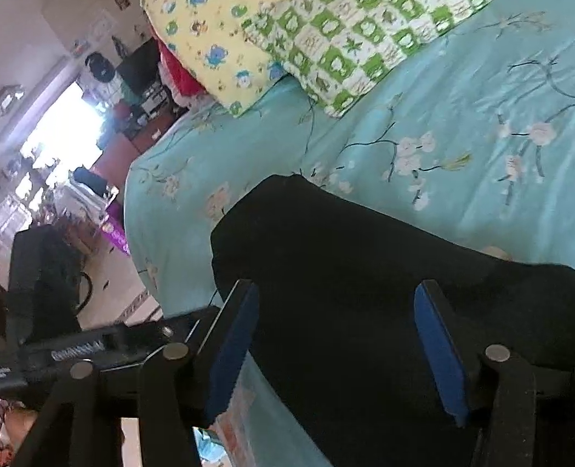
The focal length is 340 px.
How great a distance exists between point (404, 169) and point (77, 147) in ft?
14.50

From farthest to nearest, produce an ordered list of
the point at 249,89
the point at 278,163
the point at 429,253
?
the point at 249,89 > the point at 278,163 > the point at 429,253

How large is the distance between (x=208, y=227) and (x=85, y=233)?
13.867 ft

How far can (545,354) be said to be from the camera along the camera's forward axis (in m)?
0.12

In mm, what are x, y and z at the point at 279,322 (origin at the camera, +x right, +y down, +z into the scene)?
(-6, 62, 231)

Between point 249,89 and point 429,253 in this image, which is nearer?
point 429,253

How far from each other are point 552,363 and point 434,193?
0.17 m

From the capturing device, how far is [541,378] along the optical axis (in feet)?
0.20

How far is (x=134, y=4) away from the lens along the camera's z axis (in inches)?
85.30

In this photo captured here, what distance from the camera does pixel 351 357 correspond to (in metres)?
0.19

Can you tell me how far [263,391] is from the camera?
233 millimetres

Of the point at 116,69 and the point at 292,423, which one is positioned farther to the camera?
the point at 116,69

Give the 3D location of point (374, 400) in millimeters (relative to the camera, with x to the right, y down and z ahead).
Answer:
(44, 93, 165)

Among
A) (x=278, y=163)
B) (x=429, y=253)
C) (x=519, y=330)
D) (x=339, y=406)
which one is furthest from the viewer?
(x=278, y=163)

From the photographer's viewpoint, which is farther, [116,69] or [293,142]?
[116,69]

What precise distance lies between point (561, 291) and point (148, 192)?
1.864 ft

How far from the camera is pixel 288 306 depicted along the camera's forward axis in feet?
0.77

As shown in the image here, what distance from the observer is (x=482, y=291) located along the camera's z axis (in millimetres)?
156

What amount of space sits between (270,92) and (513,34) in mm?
423

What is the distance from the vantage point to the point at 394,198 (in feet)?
0.90

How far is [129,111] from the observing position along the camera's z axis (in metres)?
2.47

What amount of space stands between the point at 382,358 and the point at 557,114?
0.785 ft

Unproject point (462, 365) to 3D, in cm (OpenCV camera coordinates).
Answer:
(4.1, 3.3, 7.0)
